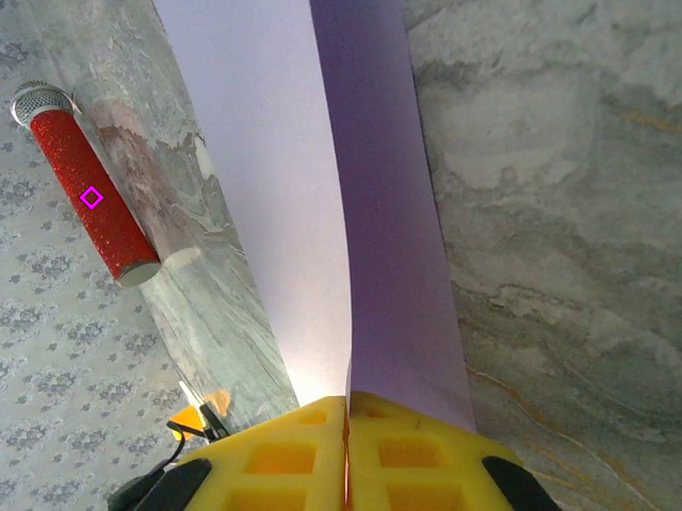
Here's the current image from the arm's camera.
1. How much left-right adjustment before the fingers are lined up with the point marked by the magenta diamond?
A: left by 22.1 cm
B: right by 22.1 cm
A
